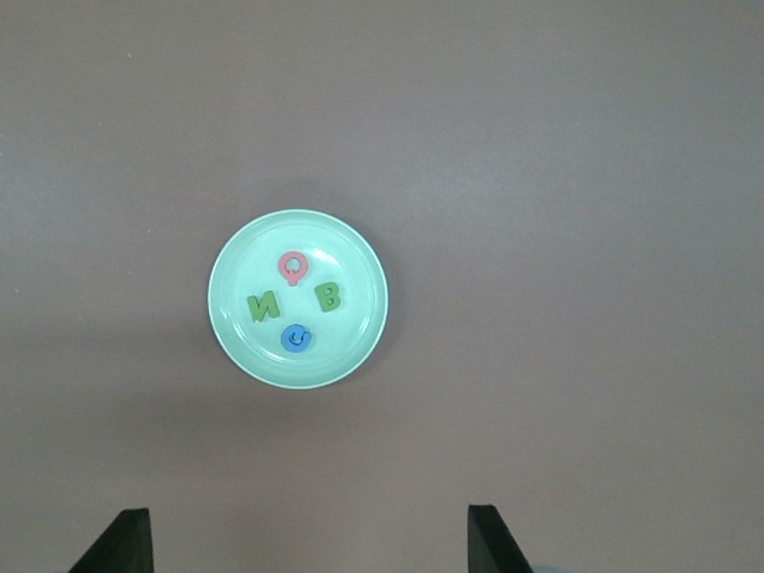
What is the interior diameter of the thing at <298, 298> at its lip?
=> ~18.6 cm
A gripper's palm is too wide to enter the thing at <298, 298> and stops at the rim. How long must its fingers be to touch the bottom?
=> ~2.0 cm
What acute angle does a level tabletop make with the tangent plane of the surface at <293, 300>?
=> ~0 deg
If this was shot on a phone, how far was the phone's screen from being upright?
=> ~86 deg
